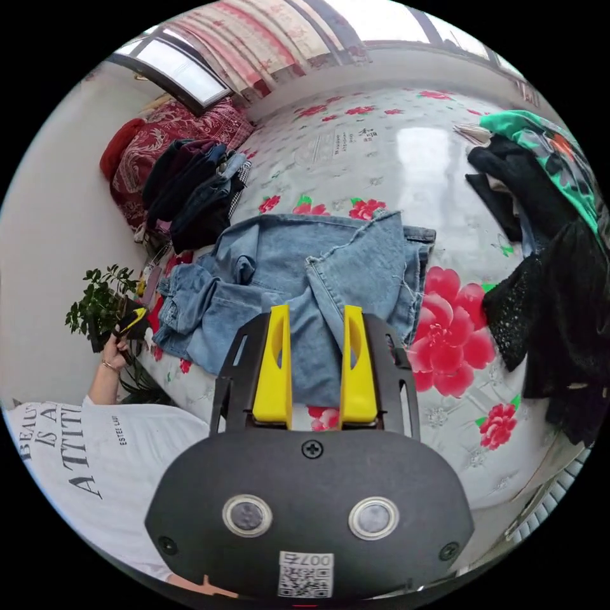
Find the distance between the spot at x=454, y=398 and the camera. [cm]
19.1 cm
i need the depth for the spot at x=341, y=167
[cm]
41.3 cm
In terms of distance to the camera, which is greater: the spot at x=221, y=183 or the spot at x=368, y=391?
the spot at x=221, y=183
How far apart, point to point, are the spot at x=341, y=167 and the spot at x=319, y=220 in cm?
22.8 cm
How much distance separates the camera from the spot at x=319, y=220 in cm?
37.5 cm
